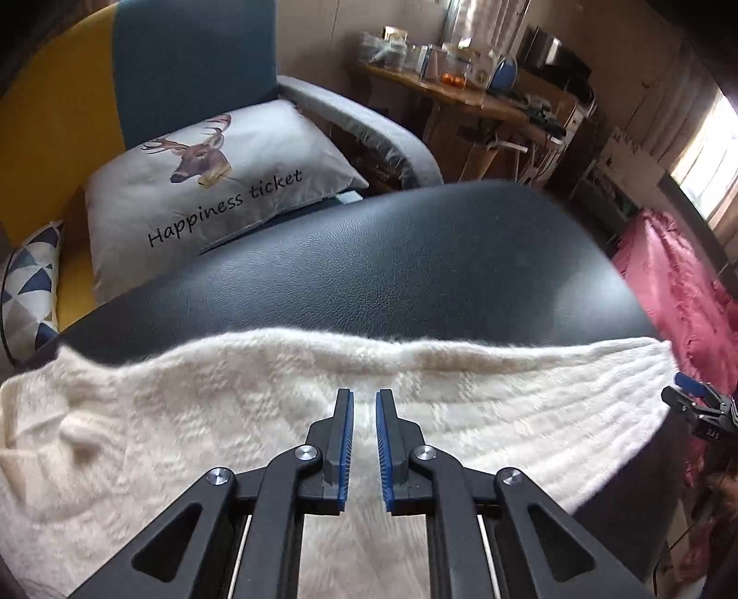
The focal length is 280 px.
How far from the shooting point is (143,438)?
0.106m

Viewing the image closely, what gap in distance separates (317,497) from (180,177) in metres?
0.496

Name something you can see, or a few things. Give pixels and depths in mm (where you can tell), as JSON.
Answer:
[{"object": "cream knitted sweater", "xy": [185, 415], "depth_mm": 119}, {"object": "deer pillow", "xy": [222, 184], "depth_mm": 386}, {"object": "triangle-patterned pillow", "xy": [28, 290]}]

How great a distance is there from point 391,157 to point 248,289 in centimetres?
33.1

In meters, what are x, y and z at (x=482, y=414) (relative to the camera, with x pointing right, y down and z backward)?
(0.070, 0.054, -0.151)

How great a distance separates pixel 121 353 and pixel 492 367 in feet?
0.784

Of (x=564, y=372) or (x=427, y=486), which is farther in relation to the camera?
(x=564, y=372)

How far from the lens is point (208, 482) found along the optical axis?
62 mm

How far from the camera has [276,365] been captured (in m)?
0.138

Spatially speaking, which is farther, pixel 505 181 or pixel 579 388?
pixel 505 181

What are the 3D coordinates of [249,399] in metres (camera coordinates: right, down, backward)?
(-0.056, 0.038, -0.130)

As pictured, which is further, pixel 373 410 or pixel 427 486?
pixel 373 410

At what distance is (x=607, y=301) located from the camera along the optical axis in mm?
258

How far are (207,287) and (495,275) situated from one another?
228 millimetres

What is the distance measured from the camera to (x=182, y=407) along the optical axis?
12.0 centimetres

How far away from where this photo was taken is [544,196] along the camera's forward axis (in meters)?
0.359

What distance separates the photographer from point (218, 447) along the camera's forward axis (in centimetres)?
11.6

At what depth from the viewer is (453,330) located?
18.6 cm
